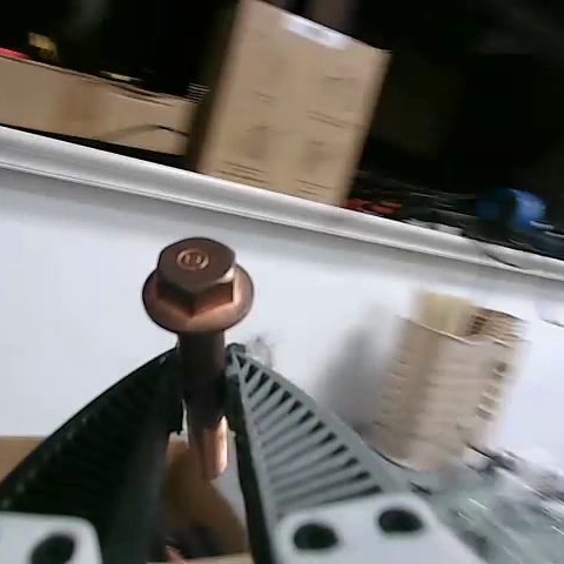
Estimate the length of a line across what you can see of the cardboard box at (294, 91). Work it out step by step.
Actual span ≈ 17.9 cm
Opposite edges: (263, 187), (317, 25)
Span in the image = √((317 - 263)² + (187 - 25)²) = 171 px
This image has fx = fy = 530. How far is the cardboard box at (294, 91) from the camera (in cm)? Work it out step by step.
Distance = focal length · actual span / span in the image = 530 · 17.9 / 171 = 55.5 cm
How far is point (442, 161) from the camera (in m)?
0.78
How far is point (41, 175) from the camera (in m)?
0.44
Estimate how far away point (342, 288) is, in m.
0.65
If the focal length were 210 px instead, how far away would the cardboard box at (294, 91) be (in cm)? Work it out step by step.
Distance = focal length · actual span / span in the image = 210 · 17.9 / 171 = 22.0 cm
